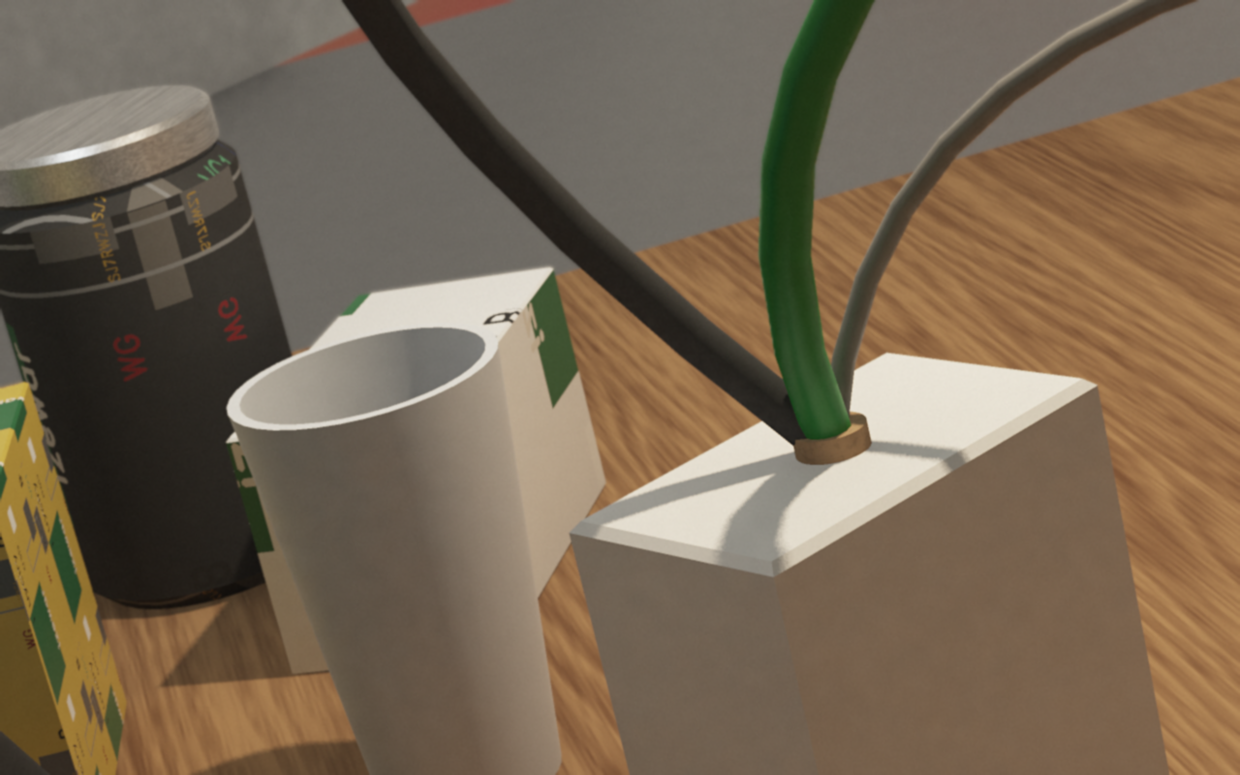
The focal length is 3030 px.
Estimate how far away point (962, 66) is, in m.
4.252
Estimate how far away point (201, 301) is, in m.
0.881
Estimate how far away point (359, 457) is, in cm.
69.3
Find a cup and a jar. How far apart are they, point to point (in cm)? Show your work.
Cup: pixel (409, 544), depth ≈ 70.3 cm
Jar: pixel (139, 332), depth ≈ 87.6 cm
Difference across the image ≈ 10.4 cm
Depth difference = 87.6 − 70.3 = 17.3 cm
Distance = √(difference across the image² + depth difference²) = √(10.4² + 17.3²) = 20.2 cm
